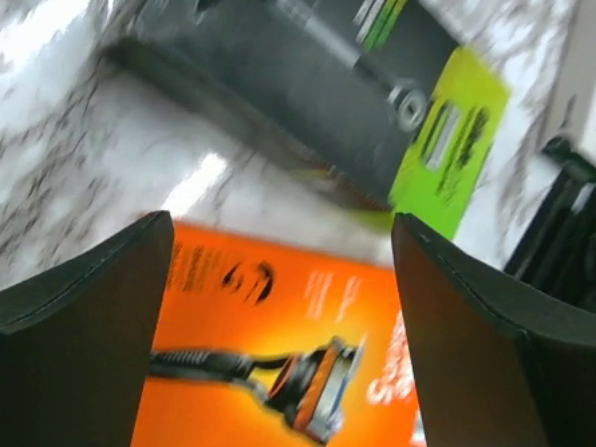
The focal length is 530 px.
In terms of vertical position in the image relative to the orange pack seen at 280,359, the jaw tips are further up.
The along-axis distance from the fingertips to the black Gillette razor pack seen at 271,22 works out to 9.2 centimeters.
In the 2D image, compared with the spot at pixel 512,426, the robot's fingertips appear higher.
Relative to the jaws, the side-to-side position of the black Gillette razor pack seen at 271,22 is 0.6 centimeters to the left.
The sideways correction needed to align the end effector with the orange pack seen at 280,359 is 0.4 centimeters to the left.
